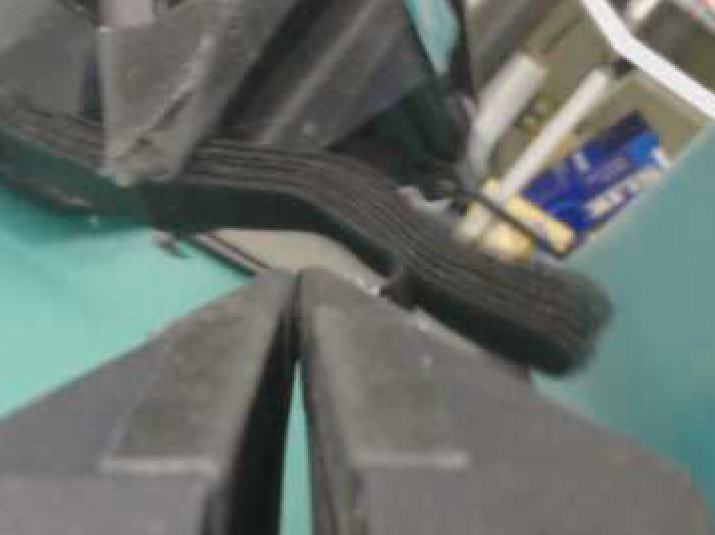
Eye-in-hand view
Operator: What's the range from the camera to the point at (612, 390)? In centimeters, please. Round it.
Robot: Looks like 81 cm.
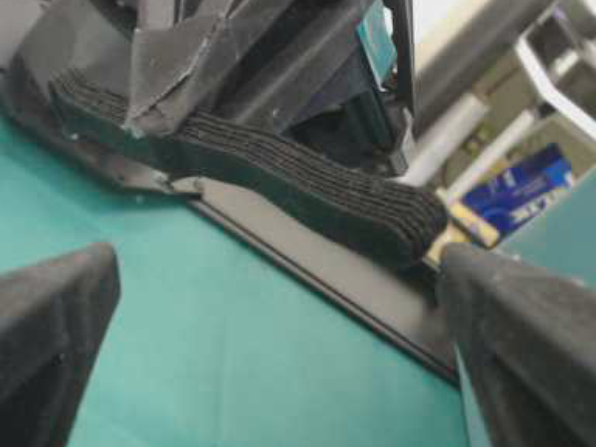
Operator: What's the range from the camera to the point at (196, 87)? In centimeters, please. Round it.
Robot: Looks like 18 cm.
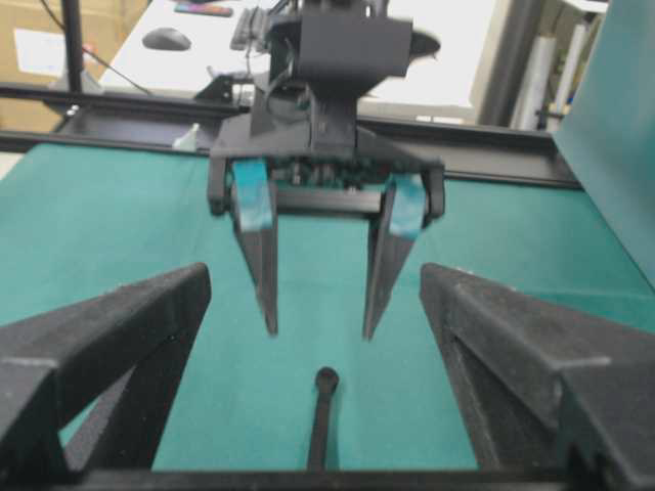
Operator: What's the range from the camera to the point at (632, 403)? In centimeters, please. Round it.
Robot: Looks like 8 cm.
